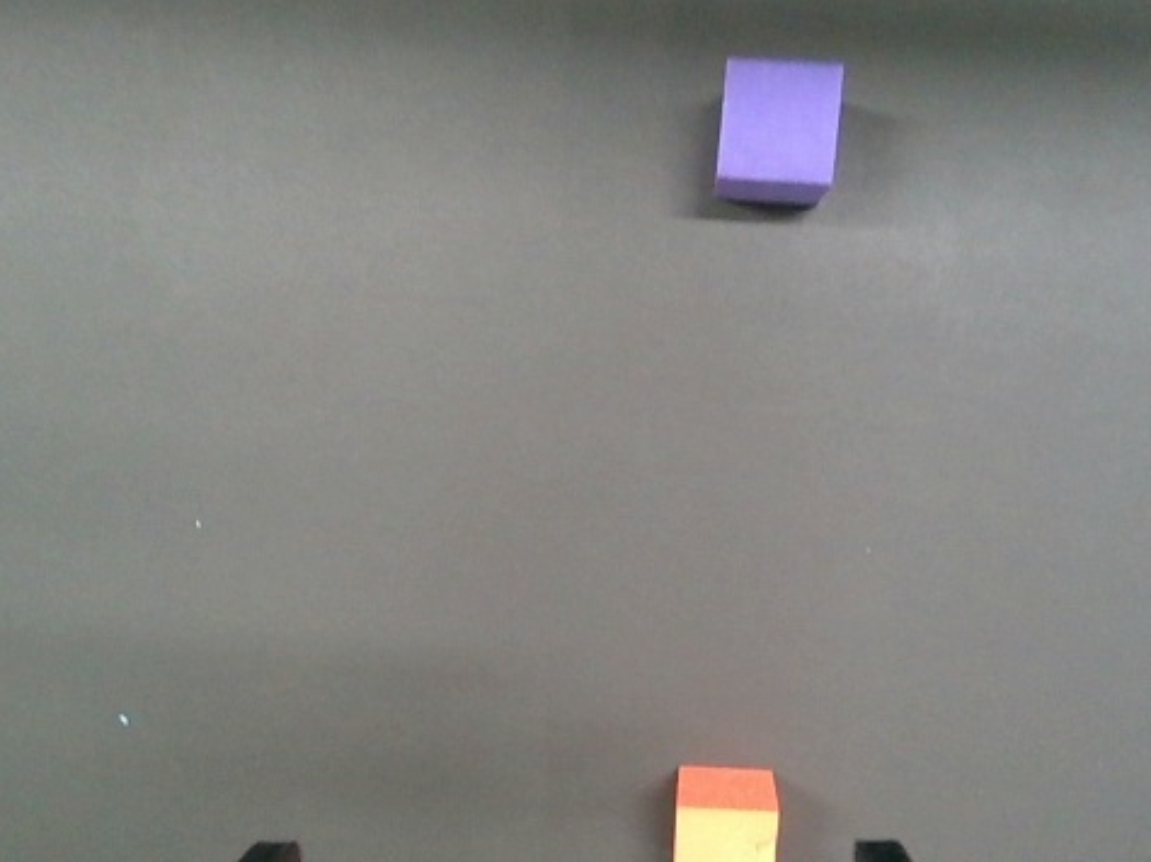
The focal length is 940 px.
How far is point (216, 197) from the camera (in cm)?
57.5
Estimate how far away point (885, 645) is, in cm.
58.6
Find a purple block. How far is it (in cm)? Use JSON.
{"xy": [779, 102], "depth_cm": 48.6}
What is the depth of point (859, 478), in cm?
57.1
